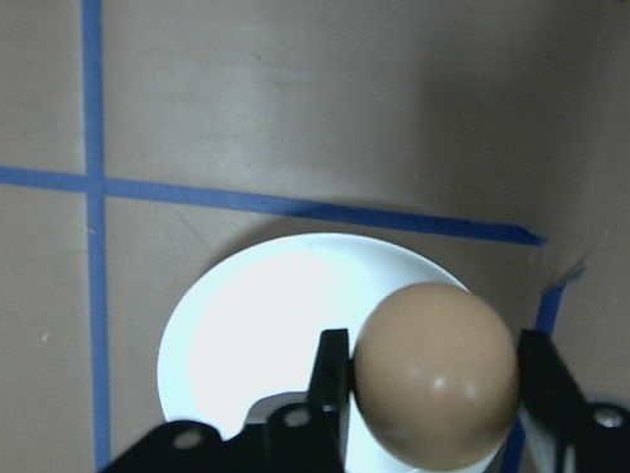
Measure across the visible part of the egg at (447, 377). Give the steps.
Real size ≈ 3.7 cm
Endpoints: (357, 377), (517, 377)
Size in pixels = 517 - 357 = 160 px
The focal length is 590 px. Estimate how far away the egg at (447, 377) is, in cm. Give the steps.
Distance from the camera = focal length · real size / size in pixels = 590 · 3.7 / 160 = 13.6 cm
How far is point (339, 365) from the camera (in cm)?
13.2
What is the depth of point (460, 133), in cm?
27.8
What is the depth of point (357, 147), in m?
0.282
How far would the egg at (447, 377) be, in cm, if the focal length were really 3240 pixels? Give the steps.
Distance from the camera = focal length · real size / size in pixels = 3240 · 3.7 / 160 = 74.9 cm
